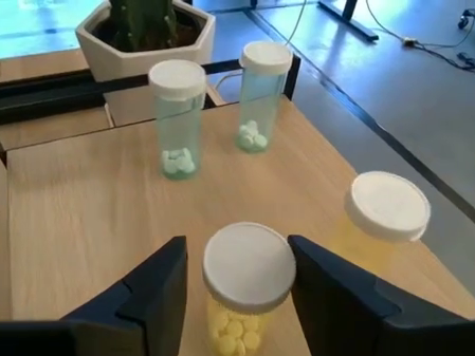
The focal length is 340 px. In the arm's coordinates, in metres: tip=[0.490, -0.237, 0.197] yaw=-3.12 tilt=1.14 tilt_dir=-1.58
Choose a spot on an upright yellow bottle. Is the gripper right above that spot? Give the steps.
Upright yellow bottle: pixel (247, 291)
Spot straight below the gripper: (243, 249)
Offset right in the image ≈ -0.001 m
Offset up in the image ≈ -0.020 m
Image right, in the arm's axes = (cos(yaw), sin(yaw)) = (cos(-3.12), sin(-3.12)) = (-1.000, -0.022)
Image up, in the arm's axes = (-sin(yaw), cos(yaw)) = (0.022, -1.000)
Move = offset right × image right + offset up × image up = -0.001 × (-1.000, -0.022) + (-0.020) × (0.022, -1.000) = (0.001, 0.020) m
Target = tip + move = (0.490, -0.237) + (0.001, 0.020) = (0.491, -0.217) m
Length of the move = √(0.001² + 0.020²) = 0.02002 m
Lined up (within 0.02 m)? 0.02002 ≥ 0.02, so no
